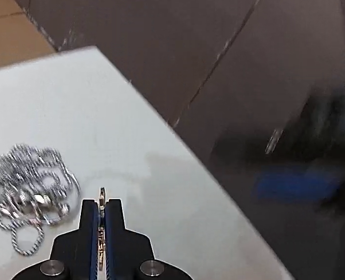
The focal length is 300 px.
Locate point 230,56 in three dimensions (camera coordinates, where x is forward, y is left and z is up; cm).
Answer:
(59.0, -12.2, 16.4)

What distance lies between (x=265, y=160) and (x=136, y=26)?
645 millimetres

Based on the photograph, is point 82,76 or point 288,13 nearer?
point 82,76

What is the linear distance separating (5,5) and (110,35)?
0.582 meters

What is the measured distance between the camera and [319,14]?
452 mm

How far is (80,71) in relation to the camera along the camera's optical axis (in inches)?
10.63

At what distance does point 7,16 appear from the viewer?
3.102 ft

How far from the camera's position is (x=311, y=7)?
0.456m

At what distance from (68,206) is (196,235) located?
0.324 ft

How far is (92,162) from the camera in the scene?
0.717 ft

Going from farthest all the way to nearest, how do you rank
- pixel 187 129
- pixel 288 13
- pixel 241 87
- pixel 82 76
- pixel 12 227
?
pixel 187 129, pixel 241 87, pixel 288 13, pixel 82 76, pixel 12 227

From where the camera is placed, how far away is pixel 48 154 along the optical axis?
0.667 ft

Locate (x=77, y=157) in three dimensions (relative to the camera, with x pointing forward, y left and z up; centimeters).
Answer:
(21.4, 6.9, -1.3)

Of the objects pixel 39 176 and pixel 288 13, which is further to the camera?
pixel 288 13

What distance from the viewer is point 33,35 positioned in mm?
944

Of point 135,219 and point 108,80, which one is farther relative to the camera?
point 108,80

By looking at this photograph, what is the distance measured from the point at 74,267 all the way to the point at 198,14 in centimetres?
60.5

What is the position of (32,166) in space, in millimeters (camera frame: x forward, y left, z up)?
(191, 95, -19)

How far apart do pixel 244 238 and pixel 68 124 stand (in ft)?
0.568

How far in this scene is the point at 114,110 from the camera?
0.260 m

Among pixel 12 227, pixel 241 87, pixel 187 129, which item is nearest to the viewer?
pixel 12 227

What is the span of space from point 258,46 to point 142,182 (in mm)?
426

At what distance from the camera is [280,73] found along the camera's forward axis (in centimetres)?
53.8
